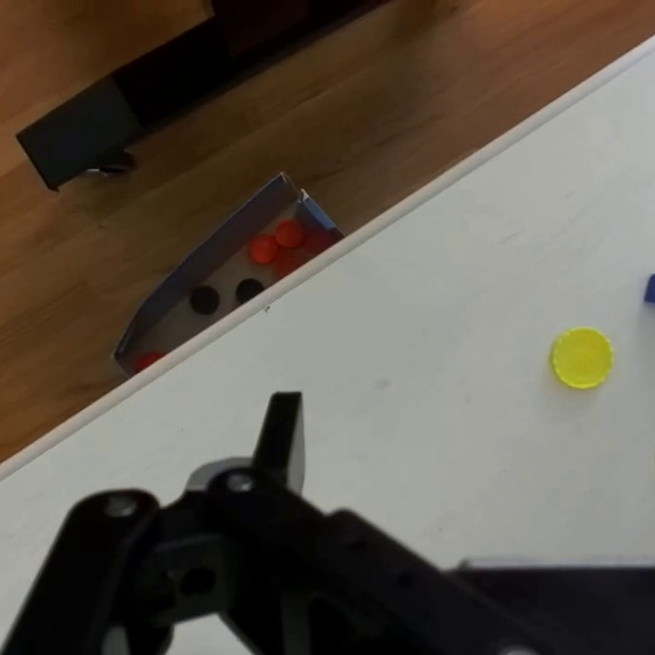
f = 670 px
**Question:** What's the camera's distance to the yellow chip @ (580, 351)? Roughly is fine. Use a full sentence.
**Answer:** In this image, the depth of the yellow chip @ (580, 351) is roughly 34 cm.

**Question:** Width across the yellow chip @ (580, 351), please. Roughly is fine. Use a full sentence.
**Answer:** To fit around the yellow chip @ (580, 351), the fingers should spread 3 cm.

